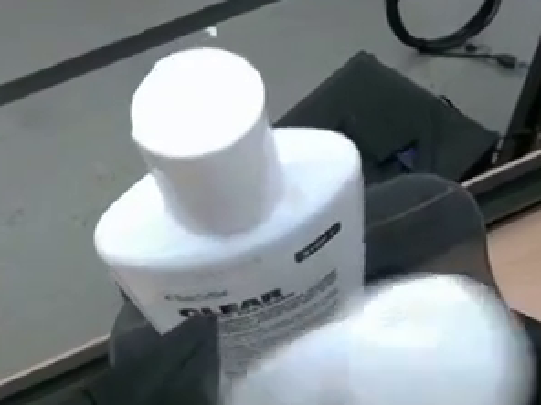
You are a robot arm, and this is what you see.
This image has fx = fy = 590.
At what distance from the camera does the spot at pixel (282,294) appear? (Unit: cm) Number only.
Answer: 14.7
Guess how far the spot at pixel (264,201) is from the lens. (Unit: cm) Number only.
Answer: 12.3
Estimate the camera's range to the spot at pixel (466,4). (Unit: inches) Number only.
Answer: 62.5
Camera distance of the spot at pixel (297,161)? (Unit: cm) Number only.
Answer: 13.2
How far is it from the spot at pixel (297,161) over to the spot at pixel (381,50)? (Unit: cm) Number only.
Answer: 153.9
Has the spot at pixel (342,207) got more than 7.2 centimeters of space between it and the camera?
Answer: yes
